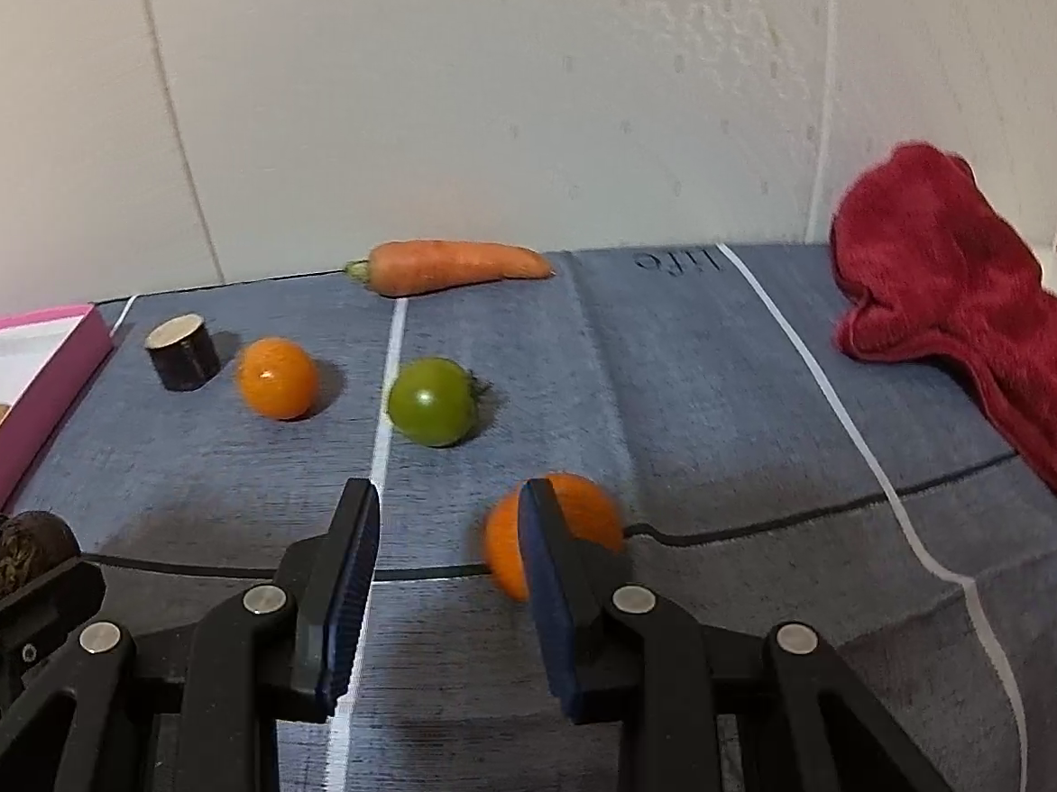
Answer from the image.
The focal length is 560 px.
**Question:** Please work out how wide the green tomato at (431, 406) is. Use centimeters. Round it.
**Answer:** 3

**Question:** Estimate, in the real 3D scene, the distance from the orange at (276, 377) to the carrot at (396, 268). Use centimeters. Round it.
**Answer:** 10

